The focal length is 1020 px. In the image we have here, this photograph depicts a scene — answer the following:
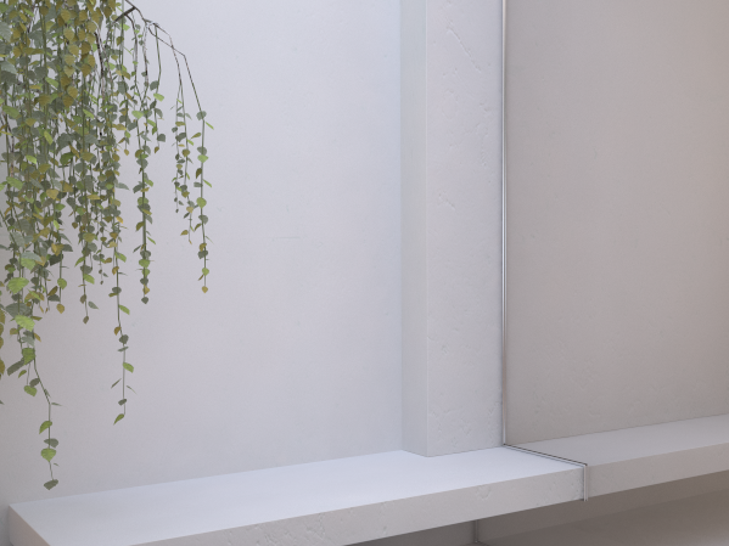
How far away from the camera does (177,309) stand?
11.2 feet

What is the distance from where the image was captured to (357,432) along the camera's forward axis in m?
3.64

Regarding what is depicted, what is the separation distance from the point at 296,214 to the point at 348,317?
383 millimetres

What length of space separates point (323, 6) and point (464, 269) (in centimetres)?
97

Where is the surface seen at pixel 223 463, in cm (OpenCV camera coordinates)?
(-41, 60, 346)

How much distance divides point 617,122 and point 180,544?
64.5 inches

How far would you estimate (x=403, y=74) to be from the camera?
3676 millimetres

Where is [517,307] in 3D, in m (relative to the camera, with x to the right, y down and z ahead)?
(0.51, 0.11, 3.56)

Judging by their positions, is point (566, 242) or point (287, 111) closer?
point (566, 242)

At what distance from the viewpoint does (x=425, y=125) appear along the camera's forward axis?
3.54 metres

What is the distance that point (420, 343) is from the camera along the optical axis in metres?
3.58

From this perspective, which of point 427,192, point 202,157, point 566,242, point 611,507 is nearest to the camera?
point 202,157

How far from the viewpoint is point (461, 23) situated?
3.58 metres

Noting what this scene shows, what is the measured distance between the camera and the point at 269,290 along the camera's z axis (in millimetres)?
3519

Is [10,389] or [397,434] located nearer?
[10,389]

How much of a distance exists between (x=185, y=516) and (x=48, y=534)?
1.00 feet

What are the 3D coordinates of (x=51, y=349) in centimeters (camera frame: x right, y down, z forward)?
(-83, 22, 327)

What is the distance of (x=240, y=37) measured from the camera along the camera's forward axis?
3480mm

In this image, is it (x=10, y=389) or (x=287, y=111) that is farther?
(x=287, y=111)

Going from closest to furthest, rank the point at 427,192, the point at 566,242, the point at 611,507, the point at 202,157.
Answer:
the point at 202,157 → the point at 611,507 → the point at 566,242 → the point at 427,192

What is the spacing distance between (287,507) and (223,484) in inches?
16.8

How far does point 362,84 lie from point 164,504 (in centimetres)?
147

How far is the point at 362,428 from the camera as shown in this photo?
3.65m
